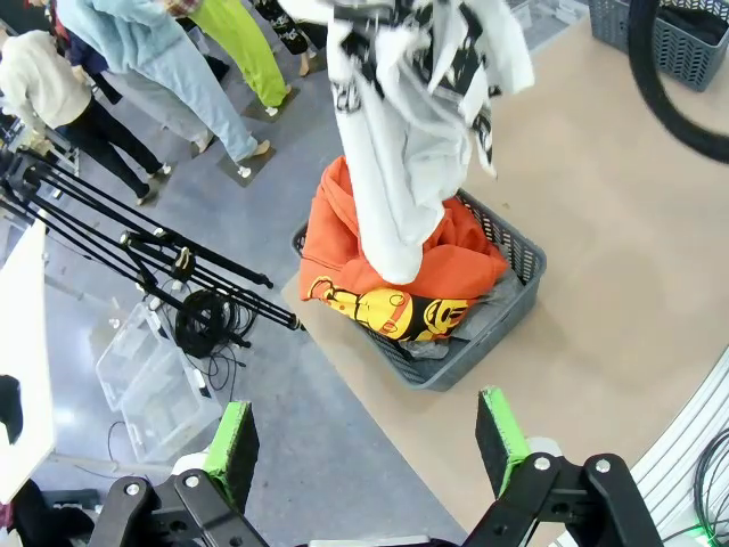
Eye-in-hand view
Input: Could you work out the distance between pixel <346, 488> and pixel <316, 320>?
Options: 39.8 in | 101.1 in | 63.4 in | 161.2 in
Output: 39.8 in
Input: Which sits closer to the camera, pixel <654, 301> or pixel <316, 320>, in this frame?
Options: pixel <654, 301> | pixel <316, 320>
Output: pixel <654, 301>
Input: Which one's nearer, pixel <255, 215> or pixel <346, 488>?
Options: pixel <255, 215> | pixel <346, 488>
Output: pixel <346, 488>
